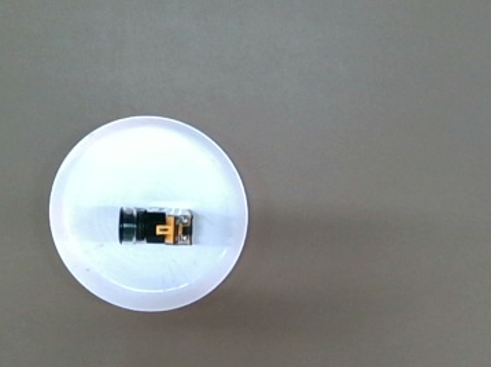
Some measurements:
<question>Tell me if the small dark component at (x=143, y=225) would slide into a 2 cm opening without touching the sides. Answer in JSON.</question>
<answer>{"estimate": false}</answer>
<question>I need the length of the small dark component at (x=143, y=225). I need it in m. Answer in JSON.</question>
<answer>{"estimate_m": 0.07}</answer>
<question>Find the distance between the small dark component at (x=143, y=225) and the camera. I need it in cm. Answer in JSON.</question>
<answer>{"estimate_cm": 48}</answer>
